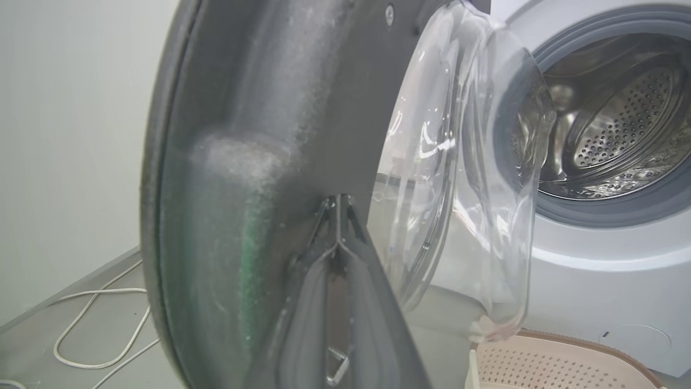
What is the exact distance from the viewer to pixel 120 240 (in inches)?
28.29

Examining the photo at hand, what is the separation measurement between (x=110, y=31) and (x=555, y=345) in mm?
1079

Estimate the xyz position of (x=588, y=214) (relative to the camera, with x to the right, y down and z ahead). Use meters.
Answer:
(0.436, 0.050, 0.454)

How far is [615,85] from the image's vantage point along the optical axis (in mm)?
619

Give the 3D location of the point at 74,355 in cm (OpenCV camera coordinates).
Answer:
(-62.0, 39.1, 57.1)

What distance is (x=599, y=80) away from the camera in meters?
0.633

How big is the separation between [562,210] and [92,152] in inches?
40.05

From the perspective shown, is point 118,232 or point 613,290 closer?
point 613,290

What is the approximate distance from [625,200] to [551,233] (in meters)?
0.132

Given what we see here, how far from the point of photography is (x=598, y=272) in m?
0.467

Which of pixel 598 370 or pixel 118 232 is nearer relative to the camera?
pixel 598 370

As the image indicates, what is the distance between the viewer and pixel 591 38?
1.177 feet

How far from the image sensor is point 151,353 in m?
0.585

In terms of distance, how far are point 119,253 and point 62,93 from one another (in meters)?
0.433

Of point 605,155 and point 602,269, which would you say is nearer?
point 602,269

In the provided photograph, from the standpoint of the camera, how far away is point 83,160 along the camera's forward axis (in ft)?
2.018

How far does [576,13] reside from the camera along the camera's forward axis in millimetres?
355
